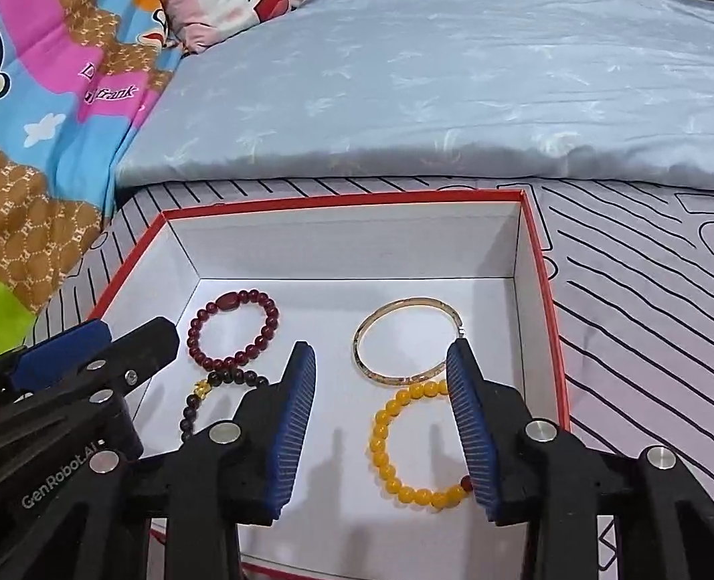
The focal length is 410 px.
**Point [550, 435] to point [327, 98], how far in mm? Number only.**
407

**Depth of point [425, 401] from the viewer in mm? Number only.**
203

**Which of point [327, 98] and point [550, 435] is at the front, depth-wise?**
point [550, 435]

